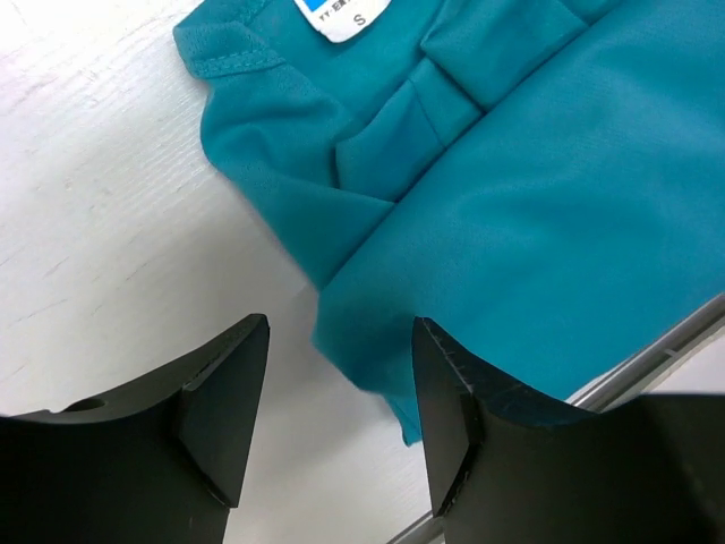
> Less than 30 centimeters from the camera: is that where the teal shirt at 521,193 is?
yes
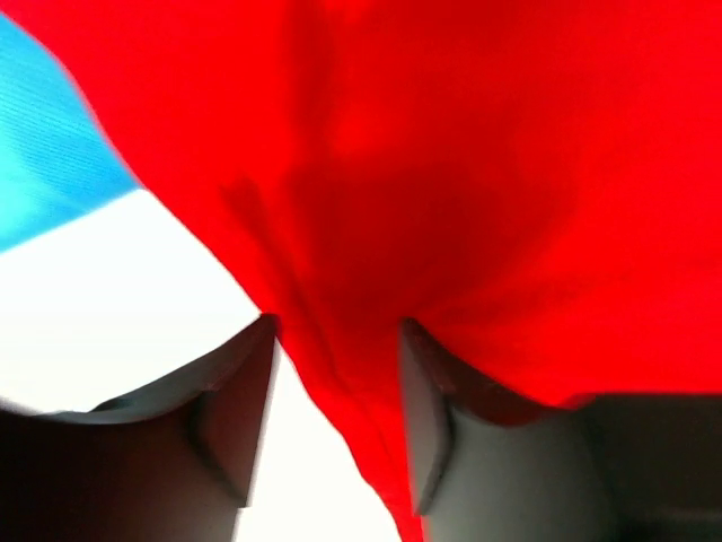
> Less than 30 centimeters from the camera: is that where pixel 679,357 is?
yes
